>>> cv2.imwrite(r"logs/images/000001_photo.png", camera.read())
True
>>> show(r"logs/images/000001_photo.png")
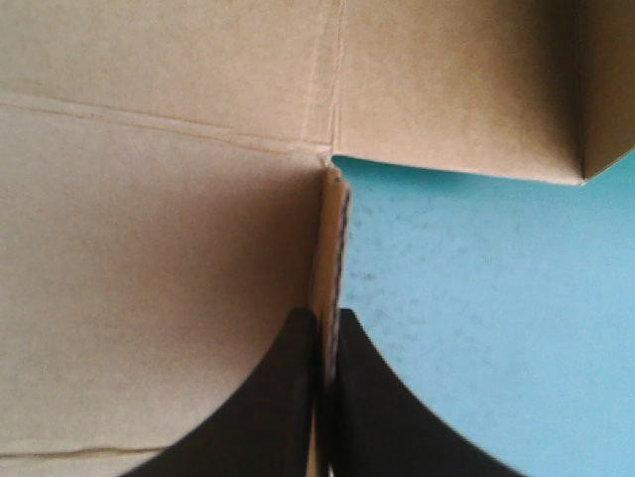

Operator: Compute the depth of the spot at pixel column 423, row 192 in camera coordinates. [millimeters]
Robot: Roughly 208 mm.
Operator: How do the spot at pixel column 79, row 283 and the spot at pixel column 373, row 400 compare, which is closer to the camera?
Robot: The spot at pixel column 373, row 400.
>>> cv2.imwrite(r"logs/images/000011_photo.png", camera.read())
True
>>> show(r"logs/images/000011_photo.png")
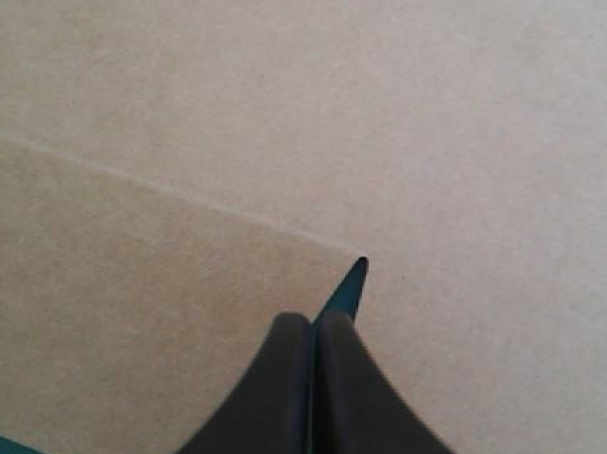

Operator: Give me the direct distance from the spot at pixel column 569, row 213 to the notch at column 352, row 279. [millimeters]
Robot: Roughly 69 mm.
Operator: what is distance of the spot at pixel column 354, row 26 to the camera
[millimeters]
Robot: Roughly 204 mm.
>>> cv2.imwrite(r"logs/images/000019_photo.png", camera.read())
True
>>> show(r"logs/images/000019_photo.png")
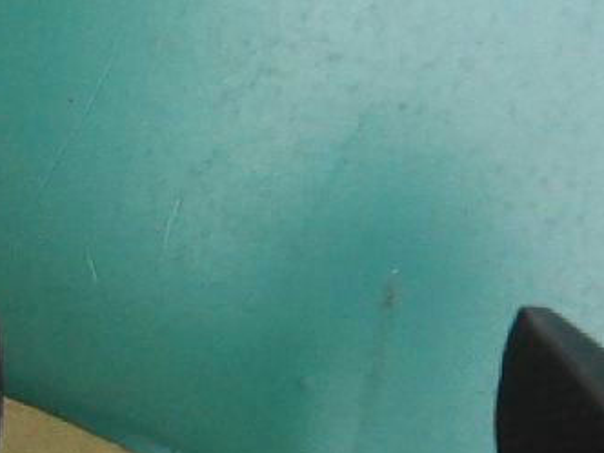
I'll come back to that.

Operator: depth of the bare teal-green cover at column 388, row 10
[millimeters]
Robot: Roughly 274 mm.
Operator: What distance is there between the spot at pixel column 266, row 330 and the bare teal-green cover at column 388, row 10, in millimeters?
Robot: Roughly 106 mm.
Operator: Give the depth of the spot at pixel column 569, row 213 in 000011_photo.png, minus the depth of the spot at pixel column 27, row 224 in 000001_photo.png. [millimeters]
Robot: 49 mm.
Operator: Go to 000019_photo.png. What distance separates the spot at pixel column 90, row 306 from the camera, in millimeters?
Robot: Roughly 289 mm.
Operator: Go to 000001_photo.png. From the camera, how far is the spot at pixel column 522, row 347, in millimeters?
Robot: Roughly 229 mm.
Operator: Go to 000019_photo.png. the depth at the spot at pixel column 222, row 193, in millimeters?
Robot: Roughly 283 mm.
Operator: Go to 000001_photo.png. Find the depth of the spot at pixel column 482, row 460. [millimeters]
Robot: Roughly 64 mm.
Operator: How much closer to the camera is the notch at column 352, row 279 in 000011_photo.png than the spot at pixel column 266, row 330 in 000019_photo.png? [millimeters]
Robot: 80 mm.
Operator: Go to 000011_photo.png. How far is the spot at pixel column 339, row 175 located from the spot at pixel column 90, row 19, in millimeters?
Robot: Roughly 97 mm.
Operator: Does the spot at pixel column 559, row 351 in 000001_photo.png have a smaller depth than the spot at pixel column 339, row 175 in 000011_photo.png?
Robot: No.
